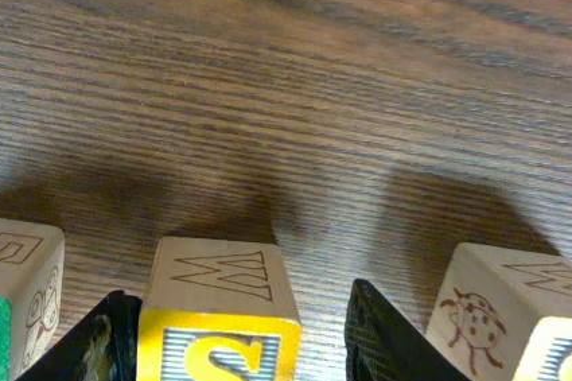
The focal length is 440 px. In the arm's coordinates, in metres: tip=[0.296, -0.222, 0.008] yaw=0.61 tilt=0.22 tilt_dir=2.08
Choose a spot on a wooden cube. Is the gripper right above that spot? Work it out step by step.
Wooden cube: pixel (537, 331)
Spot straight below the gripper: (223, 313)
Gap right in the image: about 0.060 m
Gap up in the image: about 0.004 m
Image right, in the arm's axes = (cos(yaw), sin(yaw)) = (cos(0.61), sin(0.61)) = (0.820, 0.573)
Image up, in the arm's axes = (-sin(yaw), cos(yaw)) = (-0.573, 0.820)
Move = gap right * image right + gap up * image up = 0.060 * (0.820, 0.573) + 0.004 * (-0.573, 0.820) = (0.047, 0.038) m
New position = tip + move = (0.296, -0.222) + (0.047, 0.038) = (0.343, -0.184) m
Distance to move = sqrt(0.047^2 + 0.038^2) = 0.060 m
Lined up (within 0.02 m)? 0.060 >= 0.02, so no
